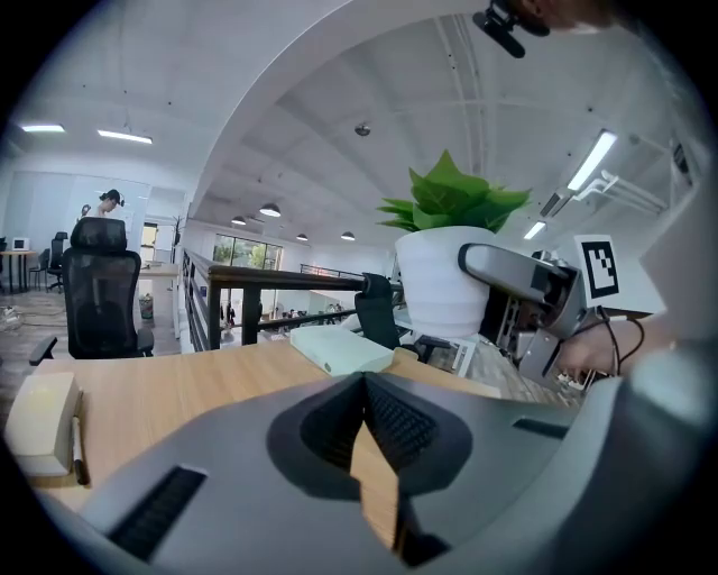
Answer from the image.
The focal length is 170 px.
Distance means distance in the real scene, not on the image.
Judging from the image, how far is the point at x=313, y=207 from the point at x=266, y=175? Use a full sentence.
The point at x=313, y=207 and the point at x=266, y=175 sit about 2.16 m from each other.
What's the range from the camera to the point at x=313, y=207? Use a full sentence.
The point at x=313, y=207 appears at a camera distance of 5.83 m.
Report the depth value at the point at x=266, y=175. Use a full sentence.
The point at x=266, y=175 appears at a camera distance of 3.87 m.
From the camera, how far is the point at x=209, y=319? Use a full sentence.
From the lens, the point at x=209, y=319 is about 0.49 m away.
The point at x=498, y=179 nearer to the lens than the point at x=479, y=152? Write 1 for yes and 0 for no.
0
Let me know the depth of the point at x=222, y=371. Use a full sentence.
Measured from the camera, the point at x=222, y=371 is 0.36 m away.
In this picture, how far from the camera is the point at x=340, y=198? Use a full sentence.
The distance between the camera and the point at x=340, y=198 comes out to 5.11 m.
